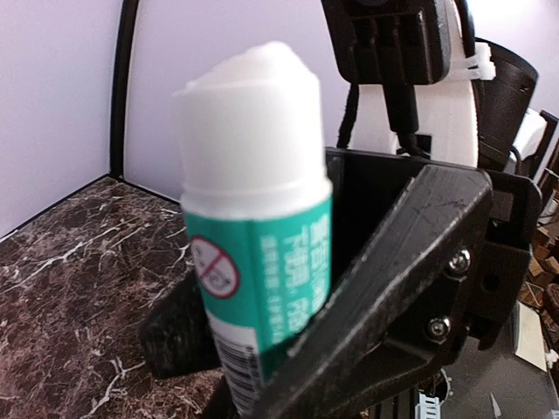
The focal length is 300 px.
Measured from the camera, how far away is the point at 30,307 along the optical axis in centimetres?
33.8

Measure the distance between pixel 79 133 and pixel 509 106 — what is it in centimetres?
76.2

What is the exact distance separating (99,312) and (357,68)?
1.502 feet

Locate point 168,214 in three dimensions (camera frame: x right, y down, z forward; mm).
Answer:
(-227, 8, 631)

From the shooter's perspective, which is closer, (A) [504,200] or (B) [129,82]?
(A) [504,200]

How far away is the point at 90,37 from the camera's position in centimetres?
49.8

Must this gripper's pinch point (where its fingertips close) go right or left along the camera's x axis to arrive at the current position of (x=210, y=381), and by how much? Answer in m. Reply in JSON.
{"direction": "left", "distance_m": 0.083}

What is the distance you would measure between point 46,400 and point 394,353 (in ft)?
1.333

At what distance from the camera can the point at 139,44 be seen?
1.964 feet

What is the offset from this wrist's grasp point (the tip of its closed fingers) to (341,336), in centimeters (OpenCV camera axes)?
(0.9, -3.3, -4.7)

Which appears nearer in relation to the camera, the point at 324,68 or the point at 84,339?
the point at 84,339

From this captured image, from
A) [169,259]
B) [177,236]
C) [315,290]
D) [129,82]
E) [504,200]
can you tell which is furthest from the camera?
[129,82]

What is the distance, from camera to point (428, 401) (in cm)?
36.3

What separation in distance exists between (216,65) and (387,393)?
2.107ft

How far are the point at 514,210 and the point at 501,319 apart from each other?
0.112 ft

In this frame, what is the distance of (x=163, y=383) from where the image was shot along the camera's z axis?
0.323 m

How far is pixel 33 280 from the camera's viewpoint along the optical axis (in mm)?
379

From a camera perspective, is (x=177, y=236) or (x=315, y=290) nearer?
(x=315, y=290)

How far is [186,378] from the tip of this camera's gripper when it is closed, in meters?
0.319

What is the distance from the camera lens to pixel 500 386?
388 mm

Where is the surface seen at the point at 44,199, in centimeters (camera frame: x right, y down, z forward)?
(-51.4, -2.5, 54.1)

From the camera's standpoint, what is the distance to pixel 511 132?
123mm

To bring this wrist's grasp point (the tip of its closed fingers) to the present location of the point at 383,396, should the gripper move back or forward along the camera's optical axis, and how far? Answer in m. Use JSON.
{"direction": "back", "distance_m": 0.032}

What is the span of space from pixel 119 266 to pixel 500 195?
53.1cm

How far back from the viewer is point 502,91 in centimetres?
11.5

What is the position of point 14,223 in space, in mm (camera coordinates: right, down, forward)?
(-539, 26, 466)

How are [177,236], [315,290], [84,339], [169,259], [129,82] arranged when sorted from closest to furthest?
[315,290] < [84,339] < [169,259] < [177,236] < [129,82]
